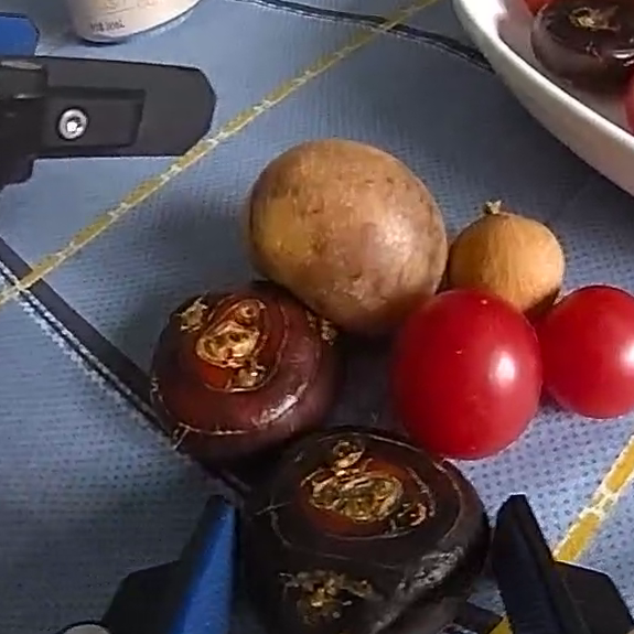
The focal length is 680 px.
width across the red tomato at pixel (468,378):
2.8 centimeters
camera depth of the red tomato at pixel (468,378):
12.1 centimeters
